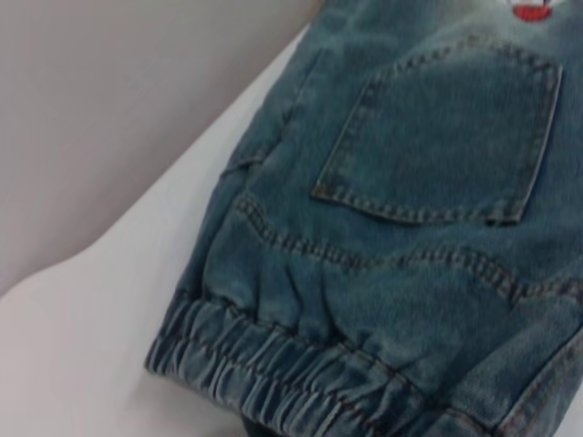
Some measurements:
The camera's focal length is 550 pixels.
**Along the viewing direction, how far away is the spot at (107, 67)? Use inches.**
12.5 inches

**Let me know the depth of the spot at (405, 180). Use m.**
0.309 metres

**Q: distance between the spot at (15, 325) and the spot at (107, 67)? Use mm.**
156 millimetres

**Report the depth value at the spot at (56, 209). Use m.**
0.331 metres

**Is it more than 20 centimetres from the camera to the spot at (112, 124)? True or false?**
True

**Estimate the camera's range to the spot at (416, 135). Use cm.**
32.7 centimetres

